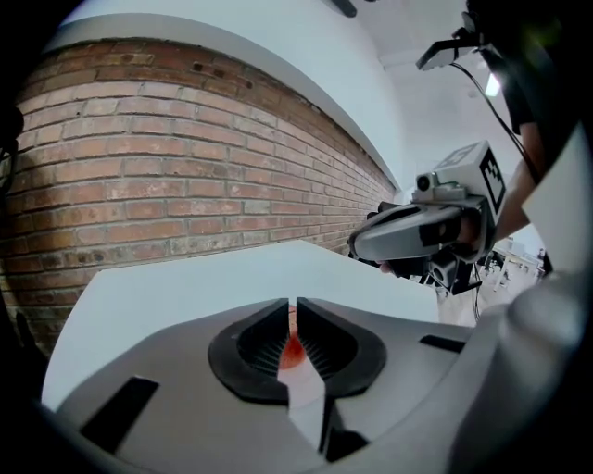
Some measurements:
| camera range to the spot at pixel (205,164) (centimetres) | 34.1 |
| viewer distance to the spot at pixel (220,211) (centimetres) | 41.0 |
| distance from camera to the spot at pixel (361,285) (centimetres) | 33.9 |
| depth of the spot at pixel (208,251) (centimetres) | 40.5 |
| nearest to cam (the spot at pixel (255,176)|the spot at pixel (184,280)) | spot at pixel (184,280) |
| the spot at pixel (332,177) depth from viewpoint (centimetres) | 78.3 |
